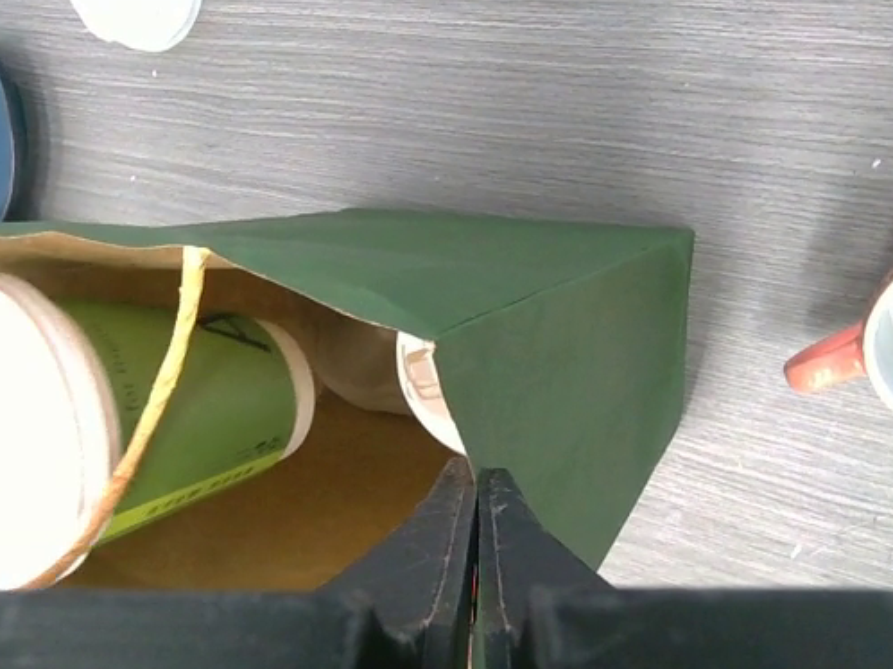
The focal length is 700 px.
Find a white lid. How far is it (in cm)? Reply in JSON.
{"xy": [146, 11], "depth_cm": 41.9}
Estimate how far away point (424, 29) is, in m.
0.38
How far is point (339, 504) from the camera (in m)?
0.30
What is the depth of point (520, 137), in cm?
37.0
